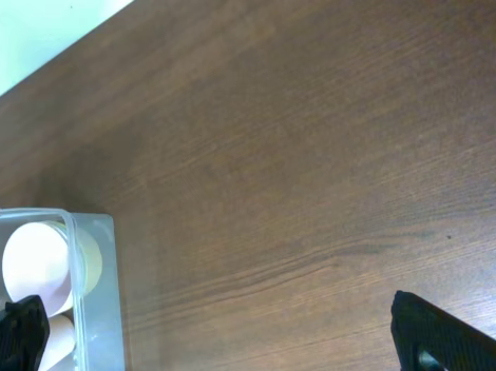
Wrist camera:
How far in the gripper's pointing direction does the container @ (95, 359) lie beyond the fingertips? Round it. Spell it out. twenty-one centimetres
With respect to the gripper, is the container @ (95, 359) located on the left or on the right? left
